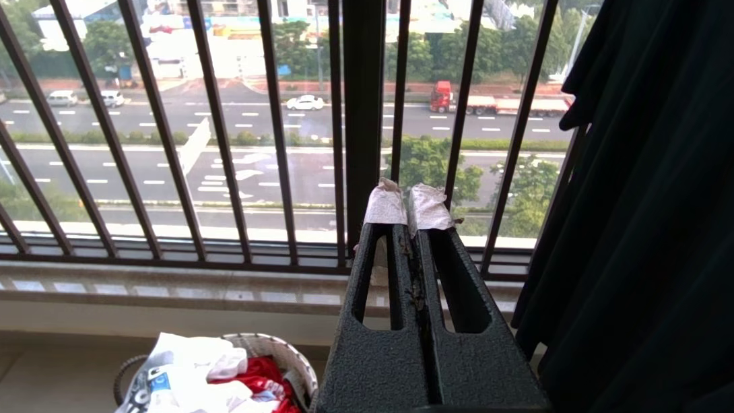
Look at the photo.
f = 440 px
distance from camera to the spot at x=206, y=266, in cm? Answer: 118.5 centimeters.
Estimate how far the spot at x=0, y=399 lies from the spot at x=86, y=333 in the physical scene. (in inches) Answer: 9.5 inches.
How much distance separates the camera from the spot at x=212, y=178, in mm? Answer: 1058 millimeters.
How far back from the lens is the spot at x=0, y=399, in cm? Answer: 114.9 centimeters.
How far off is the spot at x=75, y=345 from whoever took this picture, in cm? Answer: 126.2 centimeters.
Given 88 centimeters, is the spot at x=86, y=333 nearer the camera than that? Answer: No.
